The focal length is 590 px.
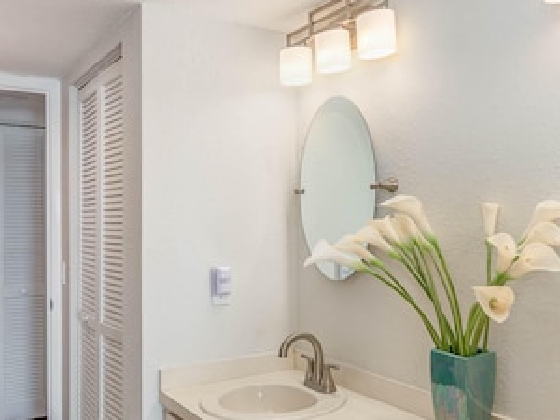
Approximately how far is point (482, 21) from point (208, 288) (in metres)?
1.32

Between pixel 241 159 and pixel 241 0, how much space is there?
563 mm

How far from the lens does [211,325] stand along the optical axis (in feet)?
7.34

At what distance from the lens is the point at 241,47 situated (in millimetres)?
2329

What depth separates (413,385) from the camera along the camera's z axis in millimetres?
1782

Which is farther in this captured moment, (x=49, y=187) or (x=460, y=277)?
(x=49, y=187)

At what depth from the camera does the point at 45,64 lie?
9.90 ft

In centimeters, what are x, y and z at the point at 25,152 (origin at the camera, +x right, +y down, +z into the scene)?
(-173, -39, 446)

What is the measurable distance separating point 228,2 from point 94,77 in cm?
93

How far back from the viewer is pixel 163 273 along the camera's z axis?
2151 millimetres

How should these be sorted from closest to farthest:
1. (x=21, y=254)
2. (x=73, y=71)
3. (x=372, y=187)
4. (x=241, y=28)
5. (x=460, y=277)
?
(x=460, y=277) < (x=372, y=187) < (x=241, y=28) < (x=73, y=71) < (x=21, y=254)

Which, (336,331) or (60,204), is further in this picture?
(60,204)

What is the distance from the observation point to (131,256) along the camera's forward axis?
7.28 ft

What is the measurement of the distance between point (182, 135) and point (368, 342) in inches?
38.7

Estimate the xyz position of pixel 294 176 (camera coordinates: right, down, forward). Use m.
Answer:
(0.07, -0.13, 2.41)

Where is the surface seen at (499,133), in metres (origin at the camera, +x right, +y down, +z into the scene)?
(0.58, -0.20, 1.51)

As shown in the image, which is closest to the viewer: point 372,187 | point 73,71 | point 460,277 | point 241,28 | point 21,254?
point 460,277

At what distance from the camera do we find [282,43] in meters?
2.41

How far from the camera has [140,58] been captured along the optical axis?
2.16 metres

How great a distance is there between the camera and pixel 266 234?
2.36 metres

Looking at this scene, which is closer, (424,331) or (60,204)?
(424,331)

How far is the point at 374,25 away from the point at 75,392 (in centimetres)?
233

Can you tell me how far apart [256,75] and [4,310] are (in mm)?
2937
